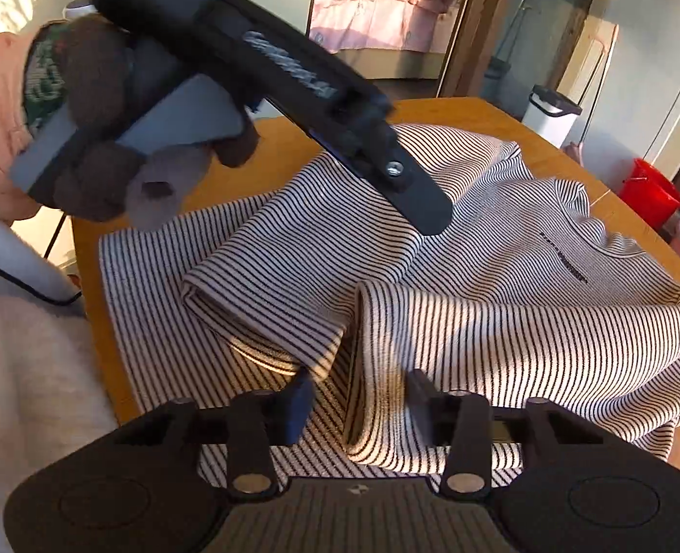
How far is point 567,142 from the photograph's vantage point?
4.972 feet

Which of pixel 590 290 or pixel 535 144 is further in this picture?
pixel 535 144

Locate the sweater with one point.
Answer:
(525, 302)

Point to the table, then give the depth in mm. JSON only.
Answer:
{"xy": [452, 113], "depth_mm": 440}

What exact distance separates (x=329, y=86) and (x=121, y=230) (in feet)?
0.625

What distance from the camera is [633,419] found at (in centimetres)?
15.6

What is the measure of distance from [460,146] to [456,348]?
0.199 m

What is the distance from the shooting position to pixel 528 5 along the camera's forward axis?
1295 millimetres

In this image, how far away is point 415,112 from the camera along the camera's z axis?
1.362ft

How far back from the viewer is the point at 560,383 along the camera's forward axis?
0.157 meters

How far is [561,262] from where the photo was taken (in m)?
0.247

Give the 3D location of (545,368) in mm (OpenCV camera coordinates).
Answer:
(103, 46, 158)

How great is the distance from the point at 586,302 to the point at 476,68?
129.1 cm

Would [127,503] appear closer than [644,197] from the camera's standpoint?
Yes

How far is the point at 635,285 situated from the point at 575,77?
6.186 ft

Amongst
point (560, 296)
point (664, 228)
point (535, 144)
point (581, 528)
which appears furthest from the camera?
point (664, 228)

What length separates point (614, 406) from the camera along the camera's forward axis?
166 mm

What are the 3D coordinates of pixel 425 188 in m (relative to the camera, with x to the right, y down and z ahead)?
(0.032, -0.034, 0.133)

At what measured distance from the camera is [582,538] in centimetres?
3.6
